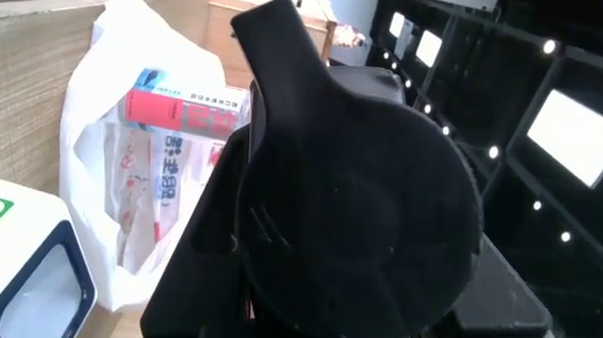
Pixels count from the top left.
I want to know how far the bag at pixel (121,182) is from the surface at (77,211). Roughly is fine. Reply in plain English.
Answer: The bag at pixel (121,182) and the surface at (77,211) sit about 19 centimetres from each other.
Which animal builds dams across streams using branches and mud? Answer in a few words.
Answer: The beaver
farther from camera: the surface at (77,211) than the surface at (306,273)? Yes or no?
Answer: yes
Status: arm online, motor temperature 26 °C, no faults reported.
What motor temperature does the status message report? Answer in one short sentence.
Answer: The motor temperature is 26 °C.
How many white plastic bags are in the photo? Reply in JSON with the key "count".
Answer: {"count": 1}
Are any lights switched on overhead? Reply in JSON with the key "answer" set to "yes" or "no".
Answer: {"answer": "yes"}
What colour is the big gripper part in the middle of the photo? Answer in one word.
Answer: Black
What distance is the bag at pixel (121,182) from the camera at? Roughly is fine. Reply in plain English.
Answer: Along the camera's viewing axis, the bag at pixel (121,182) is 47 centimetres out.
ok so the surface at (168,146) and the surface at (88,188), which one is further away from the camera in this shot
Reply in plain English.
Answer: Of the two, the surface at (168,146) and the surface at (88,188), the farther is the surface at (168,146).
